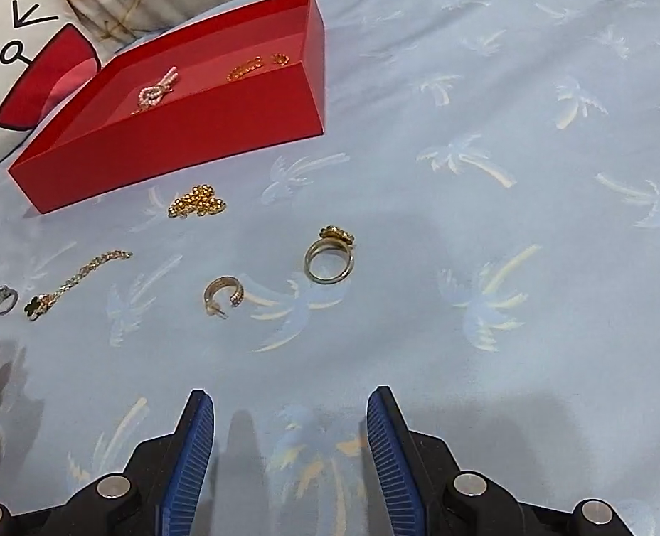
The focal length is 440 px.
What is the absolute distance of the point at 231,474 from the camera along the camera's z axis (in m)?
0.131

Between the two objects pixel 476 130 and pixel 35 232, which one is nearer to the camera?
pixel 476 130

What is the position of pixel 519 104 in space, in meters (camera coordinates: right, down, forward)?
(0.117, -0.101, 0.240)

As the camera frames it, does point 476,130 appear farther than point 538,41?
No

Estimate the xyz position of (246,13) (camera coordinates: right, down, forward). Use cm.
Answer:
(-8.2, -27.2, 40.8)

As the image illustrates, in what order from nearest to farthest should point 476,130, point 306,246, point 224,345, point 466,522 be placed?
point 466,522, point 224,345, point 306,246, point 476,130

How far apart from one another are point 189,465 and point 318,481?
5.0 centimetres

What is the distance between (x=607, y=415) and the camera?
0.113 m

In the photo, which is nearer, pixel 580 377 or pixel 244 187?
pixel 580 377

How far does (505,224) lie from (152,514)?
167mm

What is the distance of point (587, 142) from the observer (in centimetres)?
20.3

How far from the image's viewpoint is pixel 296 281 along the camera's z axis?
18.4 cm

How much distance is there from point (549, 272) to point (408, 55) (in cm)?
23.7

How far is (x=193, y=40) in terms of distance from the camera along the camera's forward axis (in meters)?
0.426

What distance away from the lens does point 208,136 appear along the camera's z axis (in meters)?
0.262

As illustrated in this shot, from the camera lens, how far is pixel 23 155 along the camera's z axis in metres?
0.287

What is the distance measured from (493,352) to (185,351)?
0.388ft

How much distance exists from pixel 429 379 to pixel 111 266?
0.593ft

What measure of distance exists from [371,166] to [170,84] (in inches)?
12.02

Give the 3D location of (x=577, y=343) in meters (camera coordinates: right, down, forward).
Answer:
(0.085, 0.024, 0.133)

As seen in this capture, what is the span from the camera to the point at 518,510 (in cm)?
6.8

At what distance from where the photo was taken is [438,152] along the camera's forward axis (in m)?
0.224

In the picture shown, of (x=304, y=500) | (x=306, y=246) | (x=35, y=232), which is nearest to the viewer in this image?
(x=304, y=500)
